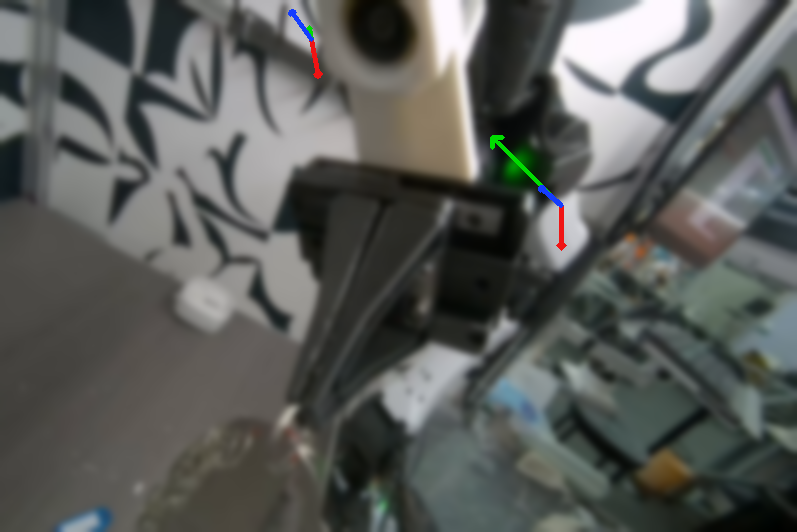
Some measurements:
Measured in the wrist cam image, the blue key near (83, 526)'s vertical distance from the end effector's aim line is 266 mm down.
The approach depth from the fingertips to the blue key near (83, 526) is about 175 mm.
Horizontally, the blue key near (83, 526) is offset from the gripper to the left.
